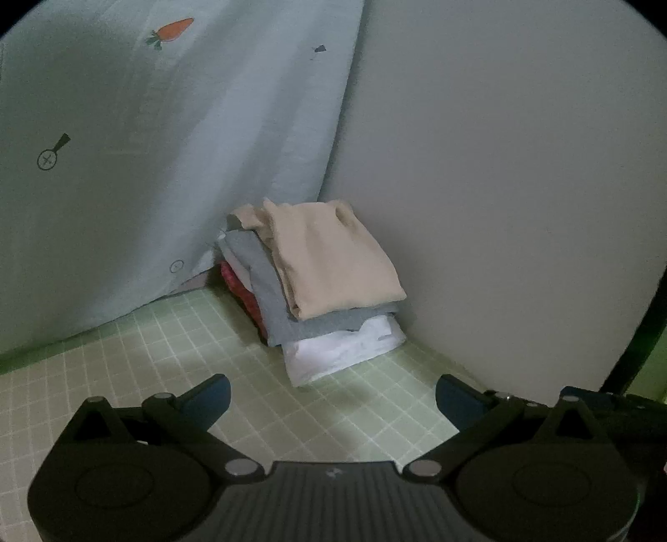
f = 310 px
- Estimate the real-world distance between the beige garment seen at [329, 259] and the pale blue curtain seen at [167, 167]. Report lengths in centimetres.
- ~28.8 cm
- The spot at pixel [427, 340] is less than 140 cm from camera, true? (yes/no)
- yes
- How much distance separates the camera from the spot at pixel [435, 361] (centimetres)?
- ~55.5 cm
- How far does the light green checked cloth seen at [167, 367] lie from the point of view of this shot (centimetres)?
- ~42.2 cm
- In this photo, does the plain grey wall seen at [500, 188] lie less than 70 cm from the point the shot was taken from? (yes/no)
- yes
